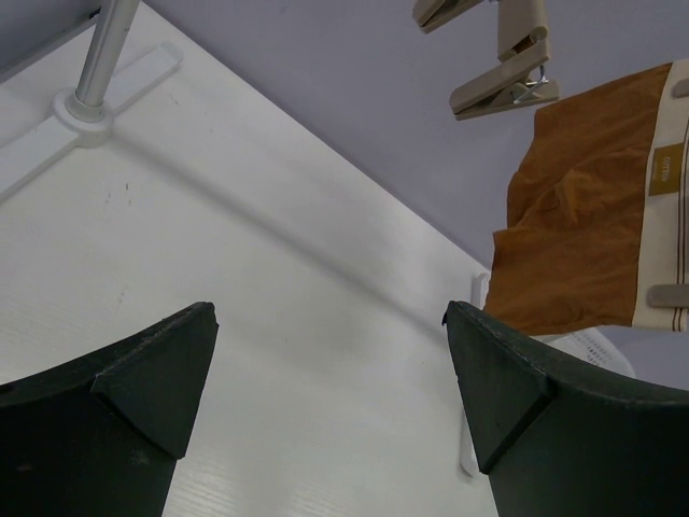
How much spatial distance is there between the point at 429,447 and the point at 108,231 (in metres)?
0.460

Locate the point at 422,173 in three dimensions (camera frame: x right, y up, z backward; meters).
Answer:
(0.129, 0.155, -0.722)

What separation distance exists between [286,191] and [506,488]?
1.761 ft

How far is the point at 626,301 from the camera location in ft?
1.114

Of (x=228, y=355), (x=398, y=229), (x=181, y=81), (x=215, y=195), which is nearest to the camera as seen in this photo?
(x=228, y=355)

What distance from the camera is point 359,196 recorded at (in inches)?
27.31

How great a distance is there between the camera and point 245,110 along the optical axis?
2.030 ft

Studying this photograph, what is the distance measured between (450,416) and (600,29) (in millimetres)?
533

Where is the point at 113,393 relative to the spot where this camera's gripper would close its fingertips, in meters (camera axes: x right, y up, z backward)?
(-0.042, -0.010, 0.064)

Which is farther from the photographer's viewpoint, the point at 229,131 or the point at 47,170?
the point at 229,131

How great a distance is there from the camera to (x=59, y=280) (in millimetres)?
373

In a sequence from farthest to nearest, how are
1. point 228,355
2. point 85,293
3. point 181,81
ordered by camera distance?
1. point 181,81
2. point 228,355
3. point 85,293

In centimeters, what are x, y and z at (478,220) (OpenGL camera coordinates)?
(24.0, 8.1, -77.2)

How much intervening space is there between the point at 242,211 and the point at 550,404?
0.496 metres

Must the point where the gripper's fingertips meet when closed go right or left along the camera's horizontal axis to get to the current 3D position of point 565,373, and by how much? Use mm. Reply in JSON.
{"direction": "right", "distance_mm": 48}

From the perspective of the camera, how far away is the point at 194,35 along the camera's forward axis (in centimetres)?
62.1

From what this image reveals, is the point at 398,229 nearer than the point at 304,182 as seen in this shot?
No

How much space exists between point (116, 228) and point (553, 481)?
449 millimetres

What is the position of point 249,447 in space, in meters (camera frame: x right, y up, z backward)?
(-0.096, -0.180, -0.411)

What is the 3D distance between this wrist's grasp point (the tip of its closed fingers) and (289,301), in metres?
0.373

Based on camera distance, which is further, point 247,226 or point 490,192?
point 490,192

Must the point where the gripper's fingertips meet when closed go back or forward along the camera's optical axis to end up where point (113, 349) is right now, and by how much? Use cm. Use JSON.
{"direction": "back", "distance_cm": 5.0}

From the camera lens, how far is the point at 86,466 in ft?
0.253

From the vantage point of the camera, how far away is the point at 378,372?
553 mm

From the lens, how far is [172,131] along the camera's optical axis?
52.1 centimetres

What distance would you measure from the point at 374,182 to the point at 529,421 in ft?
2.224

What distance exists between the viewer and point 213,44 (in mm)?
627
